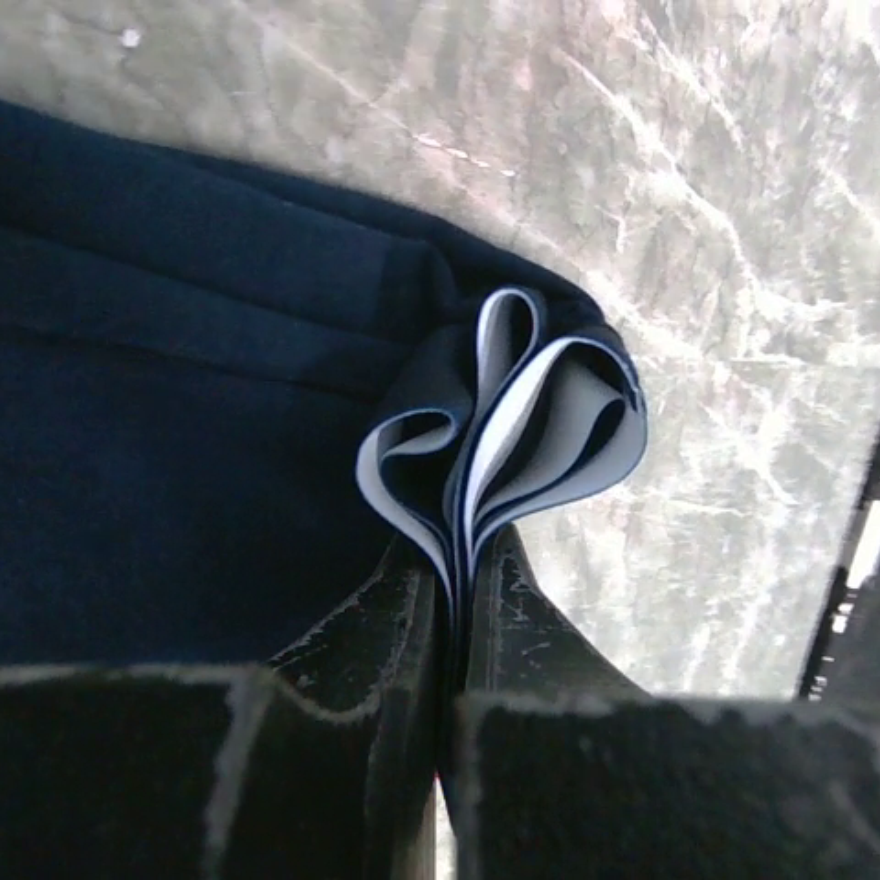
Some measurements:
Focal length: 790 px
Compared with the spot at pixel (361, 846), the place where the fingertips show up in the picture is higher.
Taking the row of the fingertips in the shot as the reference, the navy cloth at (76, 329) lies above it.
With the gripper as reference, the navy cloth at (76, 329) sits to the left.
